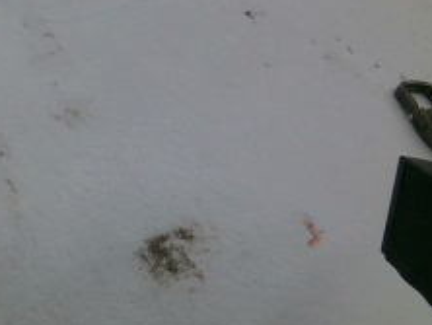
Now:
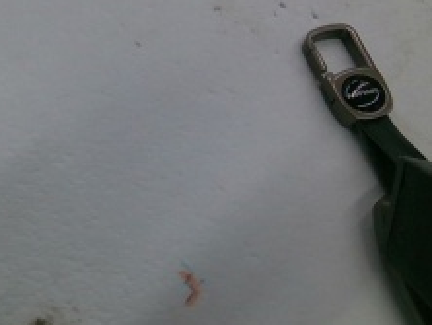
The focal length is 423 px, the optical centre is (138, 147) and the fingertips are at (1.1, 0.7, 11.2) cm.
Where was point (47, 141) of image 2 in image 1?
[194, 110]
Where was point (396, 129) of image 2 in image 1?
out of view
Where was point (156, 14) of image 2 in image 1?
[280, 51]
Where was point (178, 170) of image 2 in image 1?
[299, 149]
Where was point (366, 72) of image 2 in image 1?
out of view
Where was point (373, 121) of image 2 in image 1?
out of view
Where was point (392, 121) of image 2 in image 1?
out of view
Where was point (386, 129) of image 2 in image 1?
out of view
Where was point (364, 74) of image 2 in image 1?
out of view
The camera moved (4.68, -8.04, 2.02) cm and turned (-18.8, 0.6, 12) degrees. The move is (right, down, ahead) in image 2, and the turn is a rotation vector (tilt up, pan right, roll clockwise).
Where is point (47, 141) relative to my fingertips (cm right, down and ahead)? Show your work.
Match in image 1: (194, 110)
Lens distortion: small
With the camera's turn undone = (194, 110) rotated by (18.8, -0.6, -12) degrees = (169, -50)
Shift in y = -50 - 141 = -191 px
Pixels from centre = -50 - 147 = -197 px
Depth = (focal length · move down - pixels from centre · move ahead) / shift = (423 · (-8.04) - (-197) · 2.02) / (-191) = (-3400.92 - (-397.94)) / (-191) = -3002.98 / (-191) = 15.7 cm
Right of the camera = (x - centre x) · depth / focal length = (47 - 138) · 15.7 / 423 = -3.4 cm
Down from the camera = (y - centre y) · depth / focal length = (141 - 147) · 15.7 / 423 = -0.2 cm
Offset = (right, down, depth) - fingertips = (-3.4, -0.2, 15.7) - (1.1, 0.7, 11.2) = (-4.5, -0.9, 4.5) cm
Between the fingers? no
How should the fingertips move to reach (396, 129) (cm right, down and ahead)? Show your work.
Match in image 1: out of view, so can't triangulate
Depth ≈ 15.0 cm
Right of the camera = (x - centre x) · depth / focal length = (396 - 138) · 15.0 / 423 = 9.1 cm
Down from the camera = (y - centre y) · depth / focal length = (129 - 147) · 15.0 / 423 = -0.6 cm
Offset = (right, down, depth) - fingertips = (9.1, -0.6, 15.0) - (1.1, 0.7, 11.2) = (8.0, -1.3, 3.8) cm
Between the fingers? no
